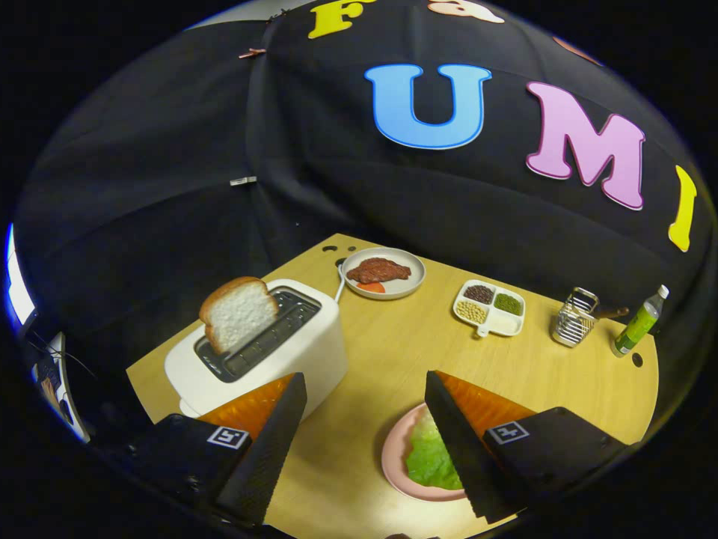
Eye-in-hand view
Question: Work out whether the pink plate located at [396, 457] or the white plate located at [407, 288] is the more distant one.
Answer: The white plate is further away.

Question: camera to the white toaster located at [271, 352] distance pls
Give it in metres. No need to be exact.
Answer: It's about 0.22 meters away.

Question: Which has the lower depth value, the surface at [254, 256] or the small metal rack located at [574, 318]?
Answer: Going with the small metal rack located at [574, 318].

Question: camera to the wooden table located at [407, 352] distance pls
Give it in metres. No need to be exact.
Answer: Roughly 0.40 meters.

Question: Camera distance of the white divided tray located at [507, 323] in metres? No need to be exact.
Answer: I'd say 0.43 meters.

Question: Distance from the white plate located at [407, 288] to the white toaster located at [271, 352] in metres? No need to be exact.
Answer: They're about 0.39 meters apart.

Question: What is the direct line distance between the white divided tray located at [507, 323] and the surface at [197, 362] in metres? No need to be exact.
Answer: About 0.52 meters apart.

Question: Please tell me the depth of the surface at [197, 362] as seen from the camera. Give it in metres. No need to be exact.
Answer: Maybe 0.19 meters.

